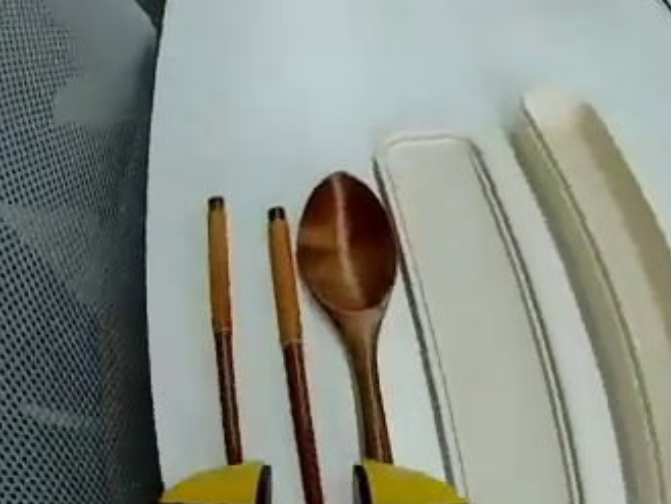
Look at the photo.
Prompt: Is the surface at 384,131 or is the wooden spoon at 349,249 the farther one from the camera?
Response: the surface at 384,131

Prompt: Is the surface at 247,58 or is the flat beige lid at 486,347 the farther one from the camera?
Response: the surface at 247,58

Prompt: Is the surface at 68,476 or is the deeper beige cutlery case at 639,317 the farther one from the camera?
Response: the deeper beige cutlery case at 639,317

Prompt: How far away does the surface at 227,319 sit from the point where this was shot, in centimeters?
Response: ~17 cm

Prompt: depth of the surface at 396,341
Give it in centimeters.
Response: ~17 cm

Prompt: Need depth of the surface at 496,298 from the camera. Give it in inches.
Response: ~7 in

